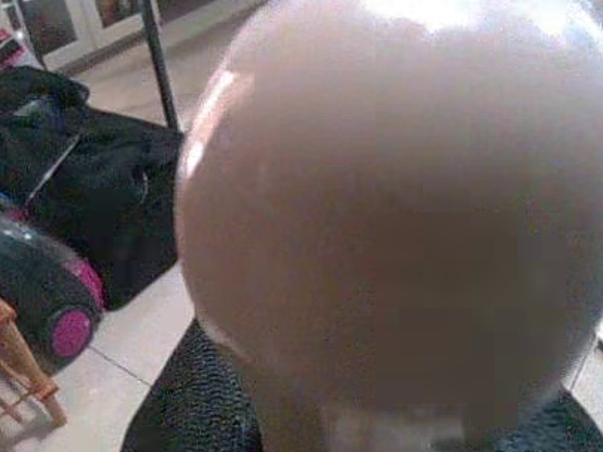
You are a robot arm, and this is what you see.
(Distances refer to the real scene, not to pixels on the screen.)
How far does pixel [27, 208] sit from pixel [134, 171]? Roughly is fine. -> 19 cm
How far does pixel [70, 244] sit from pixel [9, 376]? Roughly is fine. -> 26 cm
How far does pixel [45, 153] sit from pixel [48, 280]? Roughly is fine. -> 22 cm
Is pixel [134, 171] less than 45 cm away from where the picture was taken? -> No
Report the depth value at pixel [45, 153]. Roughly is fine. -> 106 cm
